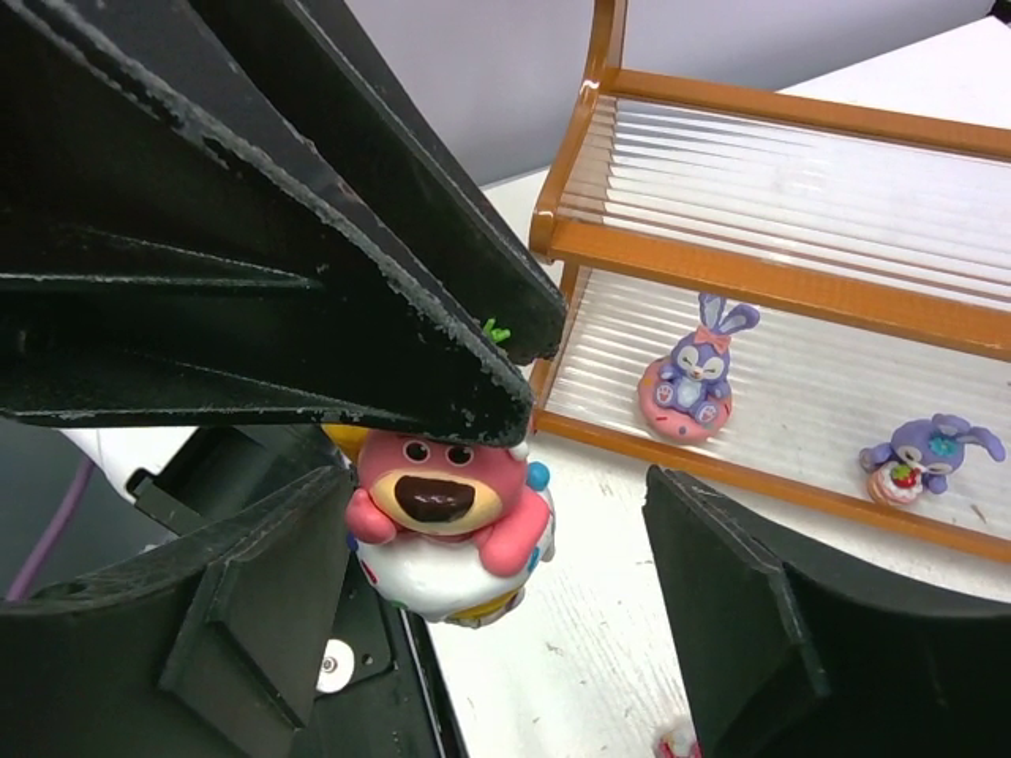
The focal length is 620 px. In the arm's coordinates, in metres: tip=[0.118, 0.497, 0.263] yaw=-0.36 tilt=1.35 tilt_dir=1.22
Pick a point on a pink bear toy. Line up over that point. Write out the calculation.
Pink bear toy: at (451, 493)
Going straight down, the gripper lands at: (490, 455)
Offset right in the image ≈ -0.003 m
Offset up in the image ≈ -0.023 m
Image right, in the arm's axes = (cos(yaw), sin(yaw)) = (cos(-0.36), sin(-0.36)) = (0.936, -0.352)
Image up, in the arm's axes = (-sin(yaw), cos(yaw)) = (0.352, 0.936)
Move = offset right × image right + offset up × image up = -0.003 × (0.936, -0.352) + (-0.023) × (0.352, 0.936) = (-0.011, -0.020) m
New position = tip + move = (0.118, 0.497) + (-0.011, -0.020) = (0.107, 0.477) m
Distance to move = √((-0.011)² + (-0.020)²) = 0.023 m
Already lined up (within 0.02 m)? 0.023 ≥ 0.02, so no
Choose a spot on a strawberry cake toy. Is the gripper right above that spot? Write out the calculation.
Strawberry cake toy: at (907, 466)
Going straight down, the gripper lands at: (490, 455)
Offset right in the image ≈ 0.231 m
Offset up in the image ≈ 0.070 m
Image right, in the arm's axes = (cos(yaw), sin(yaw)) = (cos(-0.36), sin(-0.36)) = (0.936, -0.352)
Image up, in the arm's axes = (-sin(yaw), cos(yaw)) = (0.352, 0.936)
Move = offset right × image right + offset up × image up = 0.231 × (0.936, -0.352) + 0.070 × (0.352, 0.936) = (0.241, -0.016) m
New position = tip + move = (0.118, 0.497) + (0.241, -0.016) = (0.359, 0.481) m
Distance to move = √(0.241² + (-0.016)²) = 0.242 m
Lined up (within 0.02 m)? 0.242 ≥ 0.02, so no
